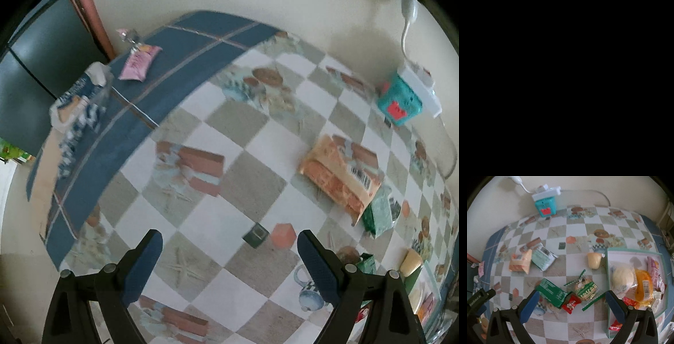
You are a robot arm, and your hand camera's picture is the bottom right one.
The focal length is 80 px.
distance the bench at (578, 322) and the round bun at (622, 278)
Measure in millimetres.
About 147 mm
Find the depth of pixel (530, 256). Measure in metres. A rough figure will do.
About 0.20 m
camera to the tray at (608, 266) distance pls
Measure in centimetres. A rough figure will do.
About 17 cm
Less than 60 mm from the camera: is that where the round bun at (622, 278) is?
No
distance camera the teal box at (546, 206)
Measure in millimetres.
About 236 mm
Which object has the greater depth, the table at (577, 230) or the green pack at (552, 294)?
The table
